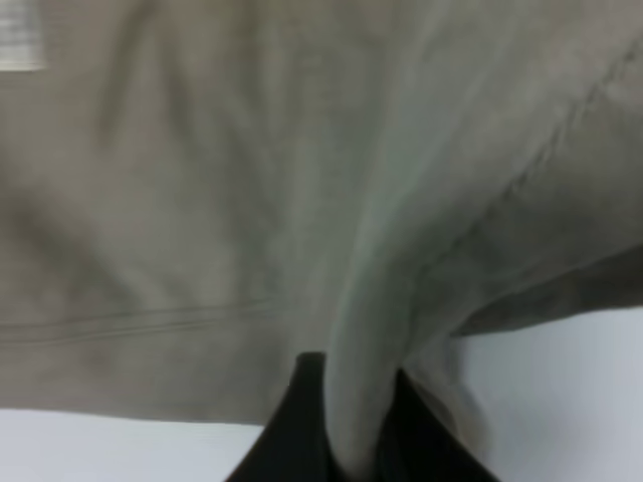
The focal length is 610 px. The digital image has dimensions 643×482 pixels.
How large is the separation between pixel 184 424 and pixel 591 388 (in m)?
0.223

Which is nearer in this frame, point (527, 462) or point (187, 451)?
point (187, 451)

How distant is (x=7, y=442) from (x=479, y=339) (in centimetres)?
22.8

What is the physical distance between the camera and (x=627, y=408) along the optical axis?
0.357 metres

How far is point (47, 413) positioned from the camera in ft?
0.881

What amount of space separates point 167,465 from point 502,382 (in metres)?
0.178

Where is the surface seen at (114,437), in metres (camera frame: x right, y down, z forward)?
(-0.095, 0.089, 0.280)

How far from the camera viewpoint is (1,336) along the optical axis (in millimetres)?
251

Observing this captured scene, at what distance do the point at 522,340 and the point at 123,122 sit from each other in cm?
22.8

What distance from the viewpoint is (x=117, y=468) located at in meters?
0.284

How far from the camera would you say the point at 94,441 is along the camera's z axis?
0.913 feet

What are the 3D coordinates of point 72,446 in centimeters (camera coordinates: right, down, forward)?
(-11.2, 9.1, 27.6)

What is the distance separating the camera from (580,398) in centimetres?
34.6

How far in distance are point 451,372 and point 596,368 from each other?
0.288ft

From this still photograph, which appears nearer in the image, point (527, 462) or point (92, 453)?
point (92, 453)

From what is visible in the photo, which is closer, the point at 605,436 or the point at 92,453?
the point at 92,453

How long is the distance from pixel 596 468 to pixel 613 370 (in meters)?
0.063

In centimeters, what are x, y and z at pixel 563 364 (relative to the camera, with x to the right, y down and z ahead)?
(13.1, 6.7, 33.7)

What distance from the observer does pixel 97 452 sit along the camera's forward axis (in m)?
0.280

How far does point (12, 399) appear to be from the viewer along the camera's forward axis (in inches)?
10.32

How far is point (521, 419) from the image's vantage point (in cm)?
34.1
